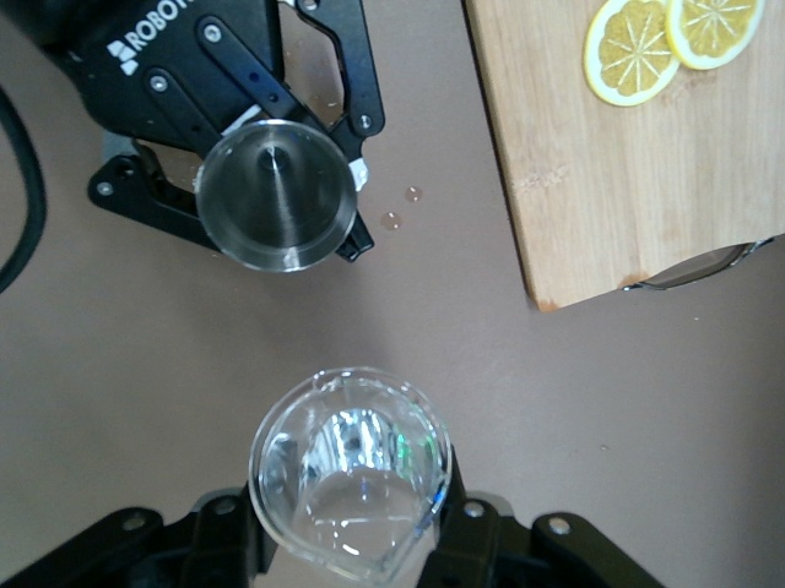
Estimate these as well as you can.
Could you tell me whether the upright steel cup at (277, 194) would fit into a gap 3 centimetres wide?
No.
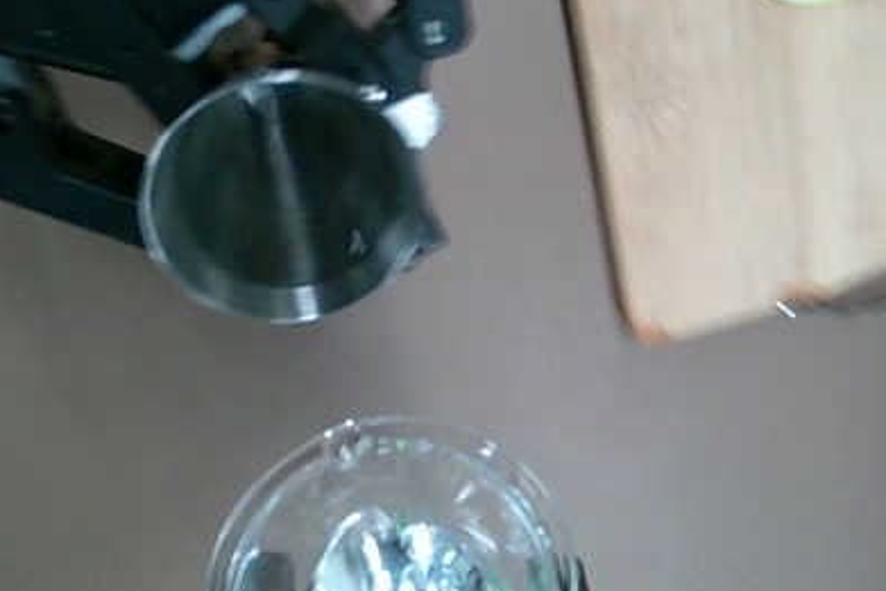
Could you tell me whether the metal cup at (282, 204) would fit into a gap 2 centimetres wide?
No.
